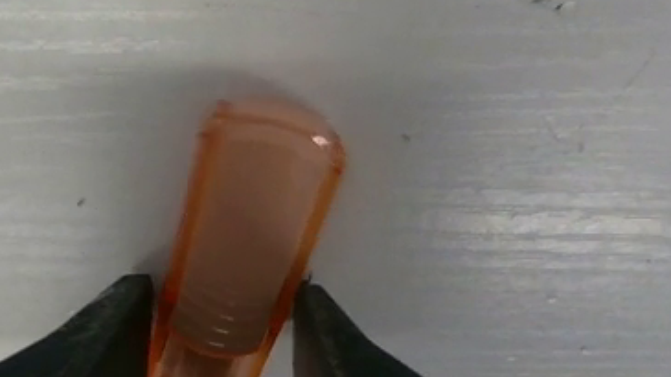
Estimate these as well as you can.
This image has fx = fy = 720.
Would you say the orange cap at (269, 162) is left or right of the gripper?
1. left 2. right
2. right

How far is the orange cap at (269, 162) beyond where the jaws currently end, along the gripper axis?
0.009 meters

